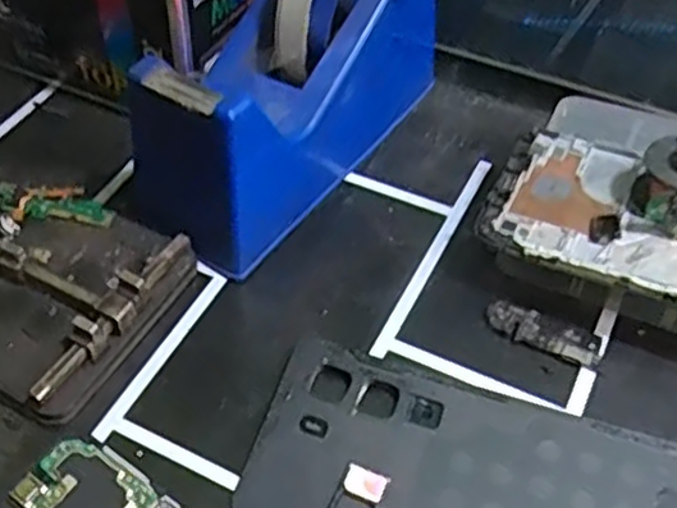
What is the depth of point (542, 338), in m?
0.302
